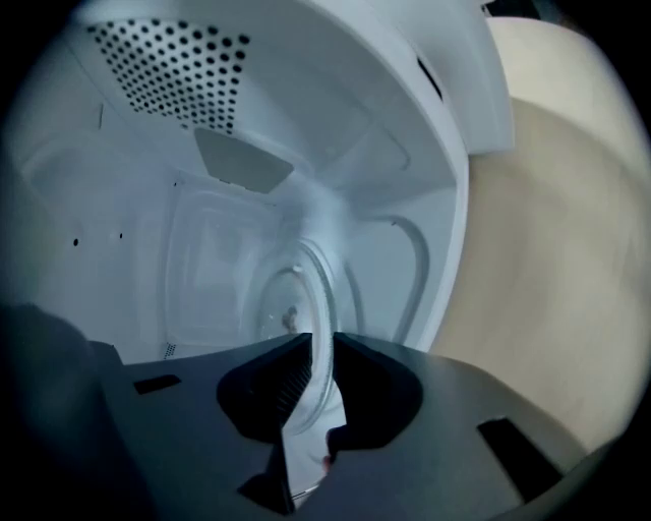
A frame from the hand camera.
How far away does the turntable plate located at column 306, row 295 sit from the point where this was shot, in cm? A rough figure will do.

16 cm

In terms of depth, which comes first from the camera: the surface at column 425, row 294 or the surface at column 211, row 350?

The surface at column 425, row 294

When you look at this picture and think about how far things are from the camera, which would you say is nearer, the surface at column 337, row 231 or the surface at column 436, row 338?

The surface at column 436, row 338

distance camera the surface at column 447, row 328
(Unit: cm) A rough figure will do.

9 cm

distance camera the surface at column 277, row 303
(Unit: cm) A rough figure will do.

21 cm

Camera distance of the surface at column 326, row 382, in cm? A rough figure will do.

12 cm

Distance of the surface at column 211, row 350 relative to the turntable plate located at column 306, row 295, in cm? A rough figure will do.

24 cm

